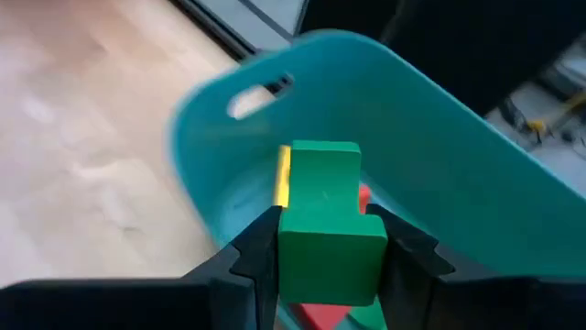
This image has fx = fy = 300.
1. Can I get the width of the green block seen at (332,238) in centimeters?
2.9 cm
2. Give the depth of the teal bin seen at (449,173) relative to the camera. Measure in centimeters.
23.9 cm
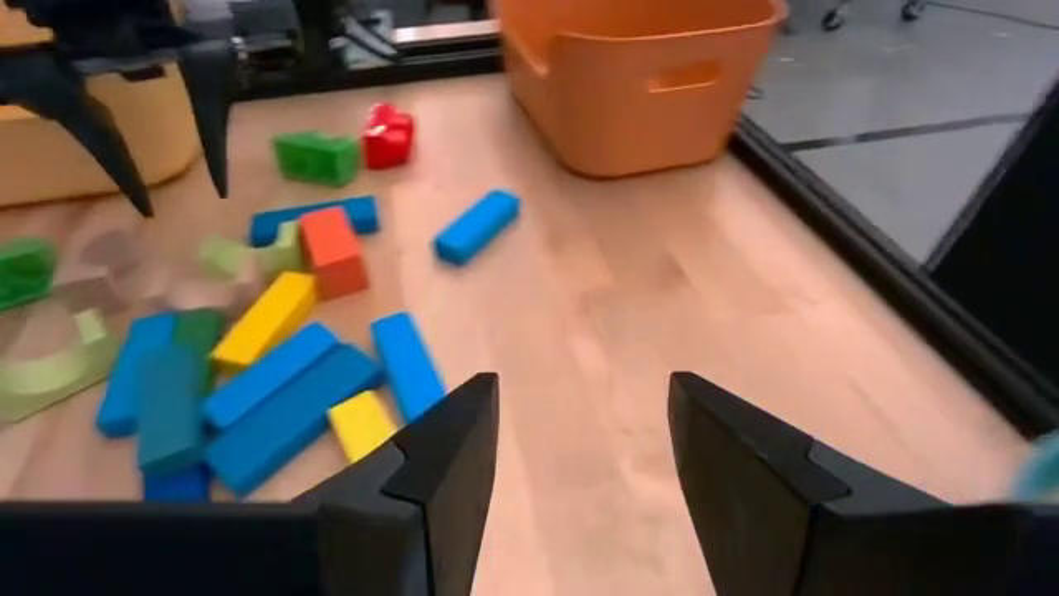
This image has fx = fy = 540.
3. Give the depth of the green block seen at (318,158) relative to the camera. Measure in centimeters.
43.5 cm
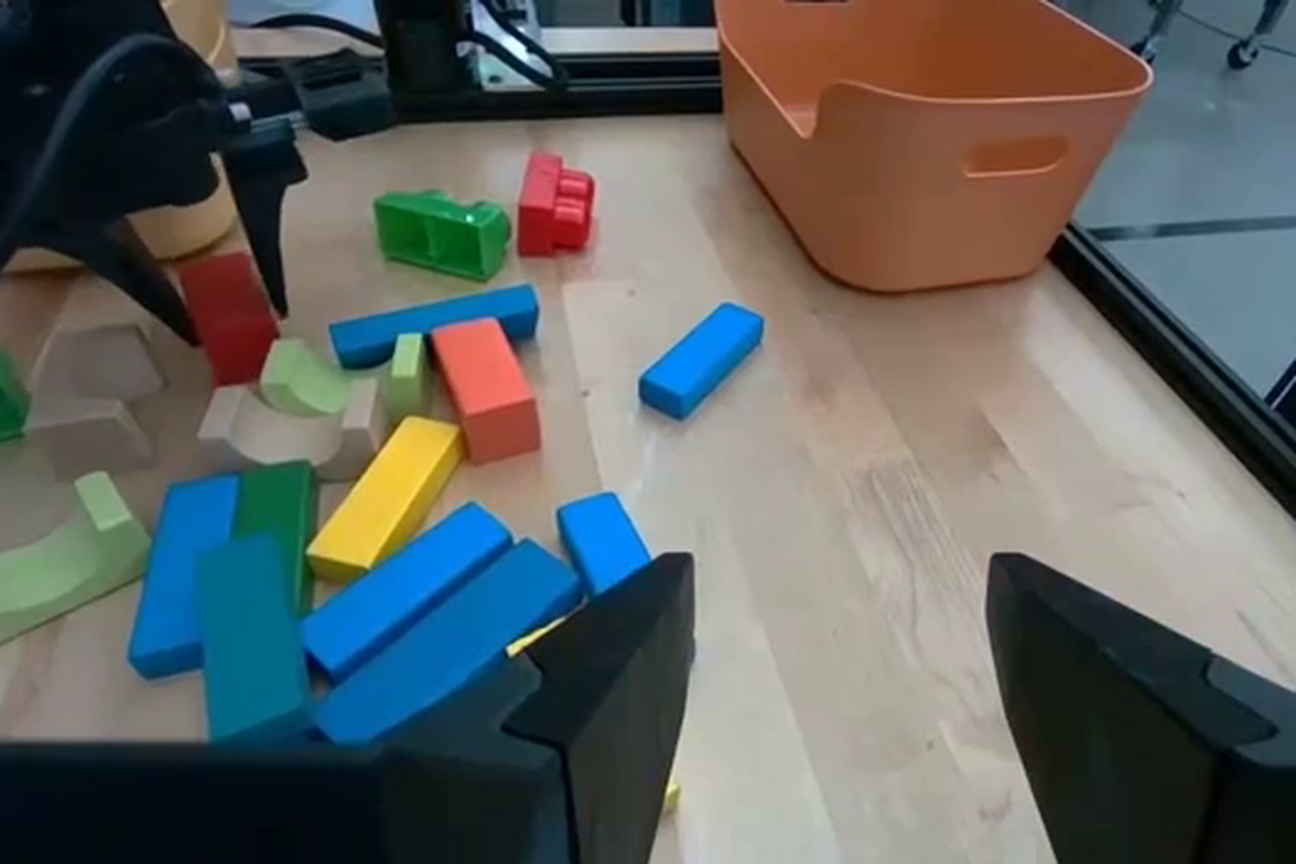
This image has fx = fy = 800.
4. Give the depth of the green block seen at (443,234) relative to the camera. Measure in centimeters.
41.7 cm
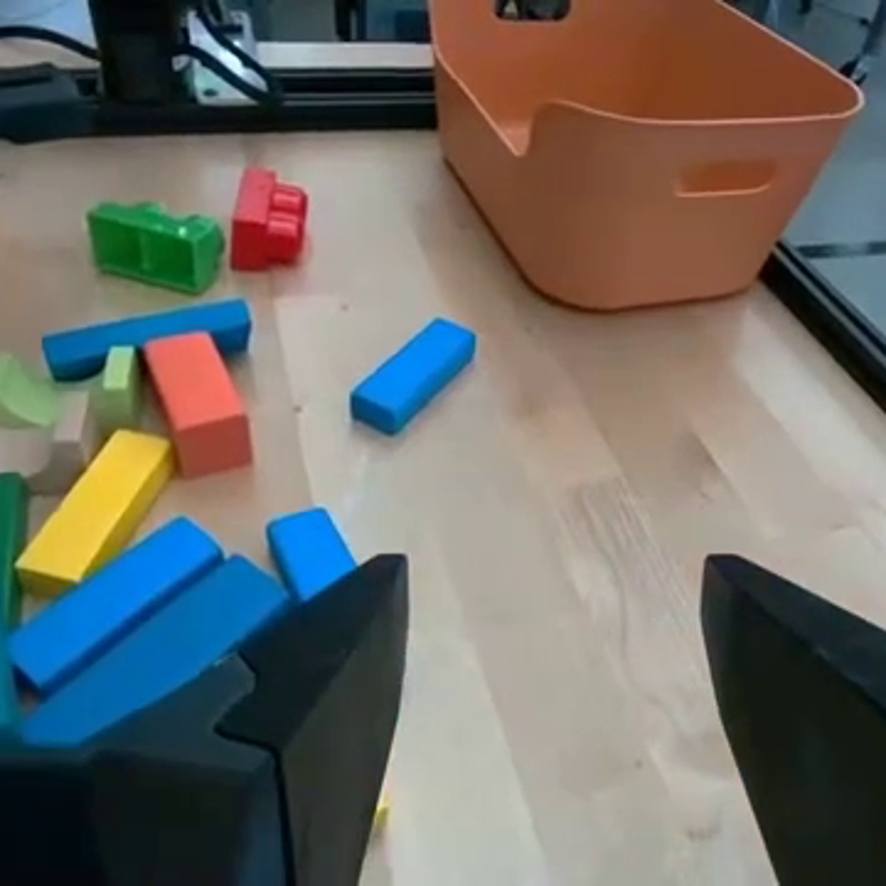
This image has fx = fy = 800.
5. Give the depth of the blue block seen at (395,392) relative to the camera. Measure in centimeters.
36.7 cm
